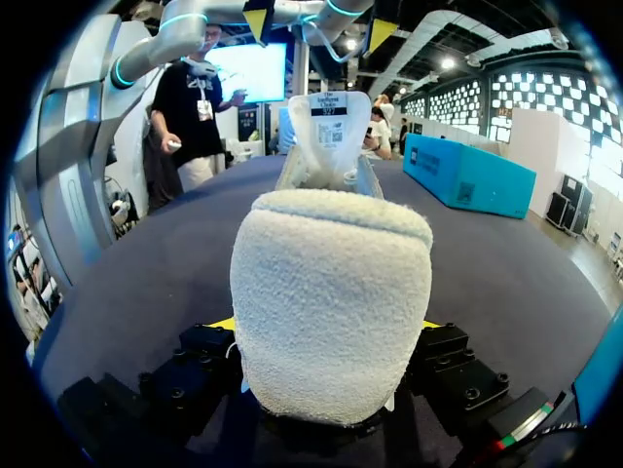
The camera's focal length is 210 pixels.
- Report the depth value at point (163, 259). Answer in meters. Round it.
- 0.20 m, roughly.
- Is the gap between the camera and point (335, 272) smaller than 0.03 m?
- Nope.
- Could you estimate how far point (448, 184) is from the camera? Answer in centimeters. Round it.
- Looks like 37 cm.
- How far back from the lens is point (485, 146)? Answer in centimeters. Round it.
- Looks like 424 cm.
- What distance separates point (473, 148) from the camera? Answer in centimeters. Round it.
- It's about 30 cm away.
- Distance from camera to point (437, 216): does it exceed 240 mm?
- Yep.
